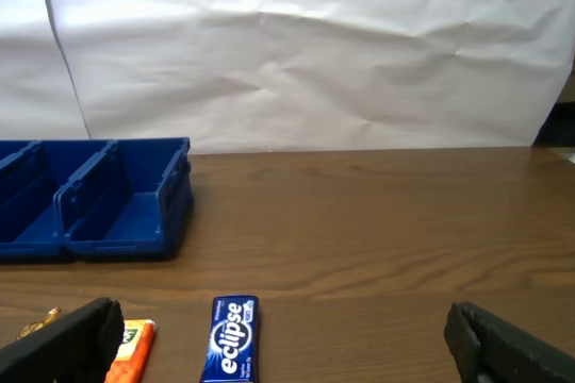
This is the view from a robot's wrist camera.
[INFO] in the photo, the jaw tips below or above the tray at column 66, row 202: Below
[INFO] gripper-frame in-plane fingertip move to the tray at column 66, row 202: 0.219 m to the left, 0.093 m down
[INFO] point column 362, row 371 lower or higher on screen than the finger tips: Lower
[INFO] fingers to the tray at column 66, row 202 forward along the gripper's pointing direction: 0.216 m
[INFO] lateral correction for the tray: Left
